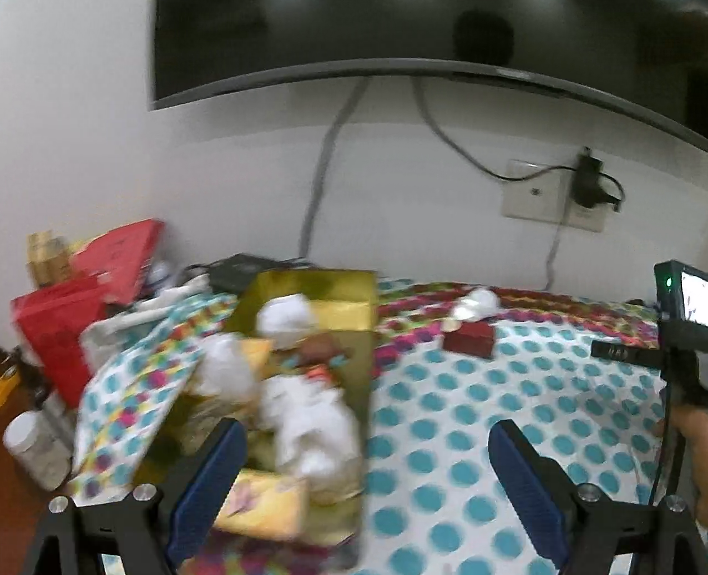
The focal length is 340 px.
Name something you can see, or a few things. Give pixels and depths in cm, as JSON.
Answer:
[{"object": "crumpled white wad", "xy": [475, 302], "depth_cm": 40.4}, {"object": "small dark red box", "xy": [470, 342], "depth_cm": 35.0}]

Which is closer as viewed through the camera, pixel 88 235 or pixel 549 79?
pixel 549 79

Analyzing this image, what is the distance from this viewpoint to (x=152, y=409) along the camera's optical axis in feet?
0.934

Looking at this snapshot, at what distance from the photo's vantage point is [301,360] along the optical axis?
0.303 meters

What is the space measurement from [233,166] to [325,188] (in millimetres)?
162

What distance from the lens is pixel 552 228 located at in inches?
17.80

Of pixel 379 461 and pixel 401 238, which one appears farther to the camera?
pixel 401 238

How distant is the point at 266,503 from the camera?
0.572 ft

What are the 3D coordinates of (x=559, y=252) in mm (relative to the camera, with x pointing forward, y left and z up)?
(465, -321, 63)

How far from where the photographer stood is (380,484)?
8.80 inches

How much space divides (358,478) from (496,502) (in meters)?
0.108

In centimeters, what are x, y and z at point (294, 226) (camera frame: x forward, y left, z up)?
(53.9, 9.6, 10.0)

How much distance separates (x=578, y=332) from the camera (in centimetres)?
39.1

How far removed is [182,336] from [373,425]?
262 mm

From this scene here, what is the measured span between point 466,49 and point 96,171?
2.329 feet

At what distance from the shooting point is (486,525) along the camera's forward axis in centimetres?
18.3

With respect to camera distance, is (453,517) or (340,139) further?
(340,139)

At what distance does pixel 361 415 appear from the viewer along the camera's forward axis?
0.936 feet
